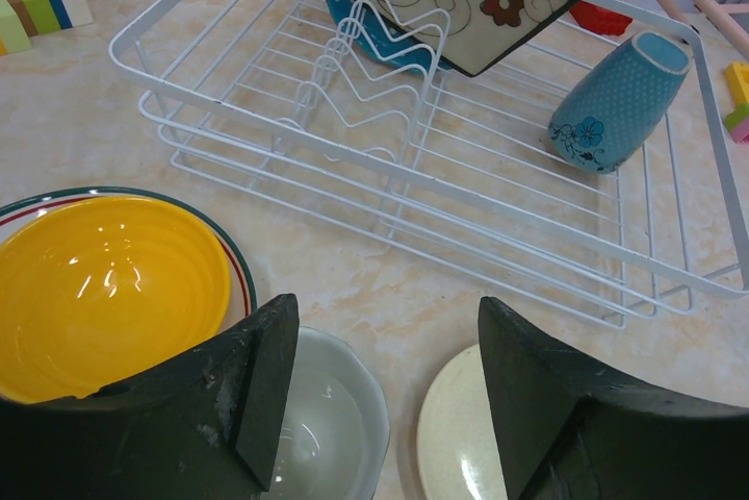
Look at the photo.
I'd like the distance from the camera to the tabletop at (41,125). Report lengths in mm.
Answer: Roughly 350mm.
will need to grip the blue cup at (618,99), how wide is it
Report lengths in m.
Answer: Roughly 0.07m.
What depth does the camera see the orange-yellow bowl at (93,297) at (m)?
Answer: Roughly 0.25m.
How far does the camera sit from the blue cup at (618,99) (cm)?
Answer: Roughly 37cm.
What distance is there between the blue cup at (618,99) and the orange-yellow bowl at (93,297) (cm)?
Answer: Roughly 41cm.
